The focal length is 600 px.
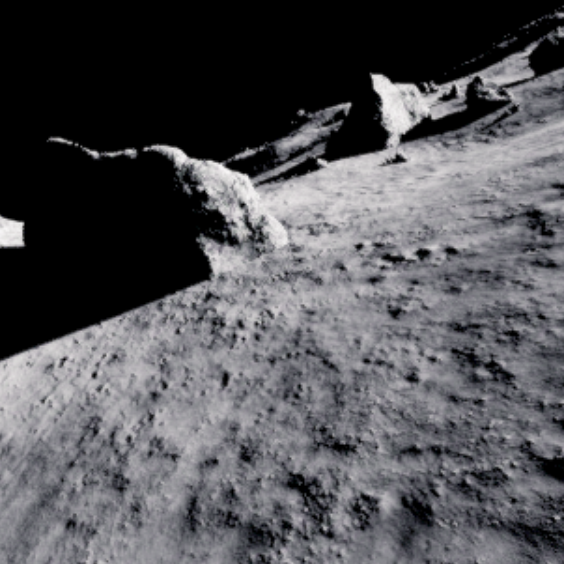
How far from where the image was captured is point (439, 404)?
1028cm

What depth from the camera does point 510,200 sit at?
20342 mm

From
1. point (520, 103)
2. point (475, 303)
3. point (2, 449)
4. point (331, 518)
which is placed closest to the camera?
point (331, 518)

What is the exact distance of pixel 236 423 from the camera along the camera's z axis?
12.6 m

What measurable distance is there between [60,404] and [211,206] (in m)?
10.7

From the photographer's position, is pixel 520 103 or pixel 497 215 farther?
pixel 520 103

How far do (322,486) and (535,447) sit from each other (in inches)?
130

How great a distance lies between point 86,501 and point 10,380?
10.4m

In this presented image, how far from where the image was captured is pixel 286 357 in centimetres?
1491

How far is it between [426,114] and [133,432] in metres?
60.5

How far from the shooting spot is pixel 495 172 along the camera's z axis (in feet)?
87.5

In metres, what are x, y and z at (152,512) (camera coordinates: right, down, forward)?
(-2.35, 4.20, 10.66)

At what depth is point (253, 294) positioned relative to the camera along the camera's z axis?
21.0 meters

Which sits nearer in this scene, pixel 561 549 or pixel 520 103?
pixel 561 549

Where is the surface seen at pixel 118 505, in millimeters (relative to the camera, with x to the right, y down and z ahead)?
(-3127, 4308, 11302)

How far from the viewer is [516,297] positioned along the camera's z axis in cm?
1292

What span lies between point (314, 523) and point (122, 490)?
191 inches

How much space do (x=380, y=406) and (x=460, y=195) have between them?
1567cm

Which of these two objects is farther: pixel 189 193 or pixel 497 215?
pixel 189 193

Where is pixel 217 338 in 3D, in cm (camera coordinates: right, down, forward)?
(-193, 177, 1801)

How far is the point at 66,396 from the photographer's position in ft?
58.3

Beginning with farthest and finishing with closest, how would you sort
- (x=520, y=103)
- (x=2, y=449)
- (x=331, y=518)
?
(x=520, y=103)
(x=2, y=449)
(x=331, y=518)

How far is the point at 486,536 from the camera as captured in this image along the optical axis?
7.09 m
